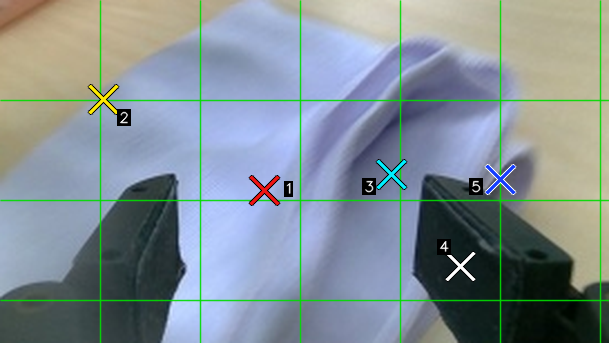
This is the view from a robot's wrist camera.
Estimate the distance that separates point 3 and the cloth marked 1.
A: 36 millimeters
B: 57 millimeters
B
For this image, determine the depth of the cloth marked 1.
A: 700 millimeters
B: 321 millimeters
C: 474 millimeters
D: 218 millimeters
D
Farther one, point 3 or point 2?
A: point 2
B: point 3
A
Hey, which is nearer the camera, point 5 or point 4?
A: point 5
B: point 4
B
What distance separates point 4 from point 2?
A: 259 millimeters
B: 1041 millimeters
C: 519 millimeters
A
